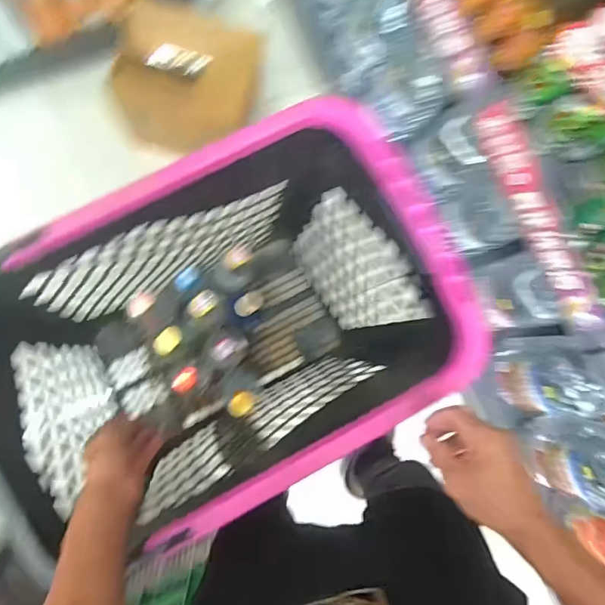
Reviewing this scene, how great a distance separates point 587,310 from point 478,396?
0.43 m

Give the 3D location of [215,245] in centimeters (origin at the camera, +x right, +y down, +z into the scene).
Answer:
(-15.3, -9.8, 78.2)

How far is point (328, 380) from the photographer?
2.524 ft

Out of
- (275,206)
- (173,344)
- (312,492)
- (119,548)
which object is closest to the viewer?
(119,548)

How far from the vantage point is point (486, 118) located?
85.7 cm

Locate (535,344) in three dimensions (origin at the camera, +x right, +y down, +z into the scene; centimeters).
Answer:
(46.4, 8.6, 99.9)

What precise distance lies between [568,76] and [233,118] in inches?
29.12

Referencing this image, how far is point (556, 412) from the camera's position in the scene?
0.98 meters

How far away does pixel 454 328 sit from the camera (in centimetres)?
56.1

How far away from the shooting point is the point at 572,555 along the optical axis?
37.3cm

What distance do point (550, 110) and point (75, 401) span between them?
2.873 ft

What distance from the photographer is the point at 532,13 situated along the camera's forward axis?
0.73m

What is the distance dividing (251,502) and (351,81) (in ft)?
3.12

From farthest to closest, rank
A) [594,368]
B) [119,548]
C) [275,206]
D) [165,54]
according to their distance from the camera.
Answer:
[165,54], [594,368], [275,206], [119,548]

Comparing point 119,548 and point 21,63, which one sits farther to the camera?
point 21,63

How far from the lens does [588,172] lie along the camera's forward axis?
0.81 m

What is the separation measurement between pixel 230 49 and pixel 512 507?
4.194ft

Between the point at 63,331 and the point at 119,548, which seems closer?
the point at 119,548

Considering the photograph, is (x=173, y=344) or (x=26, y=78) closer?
(x=173, y=344)

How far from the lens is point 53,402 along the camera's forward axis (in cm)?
62.7

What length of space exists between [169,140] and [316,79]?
50.4 cm

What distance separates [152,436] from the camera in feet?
1.90

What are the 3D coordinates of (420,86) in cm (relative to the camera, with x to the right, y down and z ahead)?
(24.0, -45.3, 101.0)
